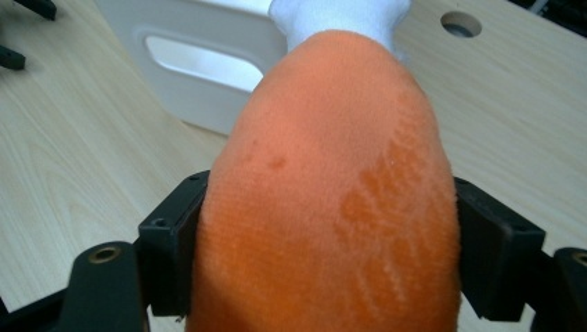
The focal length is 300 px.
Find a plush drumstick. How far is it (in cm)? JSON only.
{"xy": [327, 245], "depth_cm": 6.1}
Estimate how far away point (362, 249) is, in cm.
6.1
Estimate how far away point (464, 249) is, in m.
0.08
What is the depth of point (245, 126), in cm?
7.7
